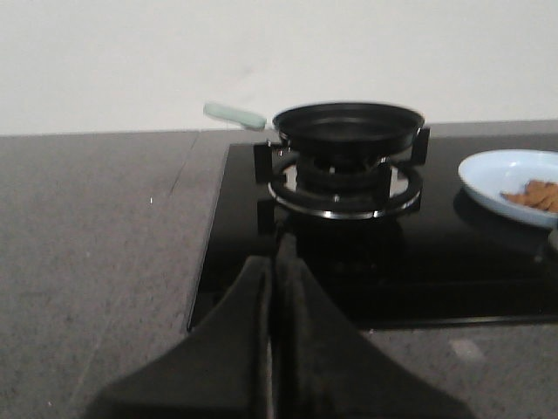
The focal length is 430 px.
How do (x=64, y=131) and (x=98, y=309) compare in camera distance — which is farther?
(x=64, y=131)

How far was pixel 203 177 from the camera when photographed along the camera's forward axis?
21.86 inches

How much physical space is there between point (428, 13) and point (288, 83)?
248 millimetres

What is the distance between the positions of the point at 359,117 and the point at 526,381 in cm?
35.0

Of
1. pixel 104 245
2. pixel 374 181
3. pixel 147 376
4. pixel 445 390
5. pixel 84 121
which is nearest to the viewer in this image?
pixel 147 376

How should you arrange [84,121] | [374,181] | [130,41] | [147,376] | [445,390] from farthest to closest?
1. [84,121]
2. [130,41]
3. [374,181]
4. [445,390]
5. [147,376]

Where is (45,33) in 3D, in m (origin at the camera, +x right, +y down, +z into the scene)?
(-0.365, -0.244, 0.673)

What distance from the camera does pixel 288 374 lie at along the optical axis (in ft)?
0.269

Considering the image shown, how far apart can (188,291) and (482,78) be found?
25.01 inches

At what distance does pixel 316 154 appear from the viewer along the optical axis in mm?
426

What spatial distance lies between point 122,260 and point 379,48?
21.02 inches

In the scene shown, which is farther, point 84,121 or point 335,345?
point 84,121

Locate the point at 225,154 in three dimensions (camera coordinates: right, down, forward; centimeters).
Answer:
(-8.0, -5.2, 63.0)

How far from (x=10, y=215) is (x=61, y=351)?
0.245 metres

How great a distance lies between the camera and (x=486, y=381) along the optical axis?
10.23 inches

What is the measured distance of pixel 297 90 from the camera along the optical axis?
0.734m

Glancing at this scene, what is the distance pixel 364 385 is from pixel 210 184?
1.592 feet

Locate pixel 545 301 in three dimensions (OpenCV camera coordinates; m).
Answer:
(0.195, 0.082, 0.317)

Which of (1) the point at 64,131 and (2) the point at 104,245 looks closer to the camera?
(2) the point at 104,245

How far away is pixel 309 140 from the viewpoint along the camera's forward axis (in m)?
0.419

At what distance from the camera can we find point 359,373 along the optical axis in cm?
6.5

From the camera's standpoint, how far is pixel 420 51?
2.337ft

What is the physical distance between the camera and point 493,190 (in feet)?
1.544
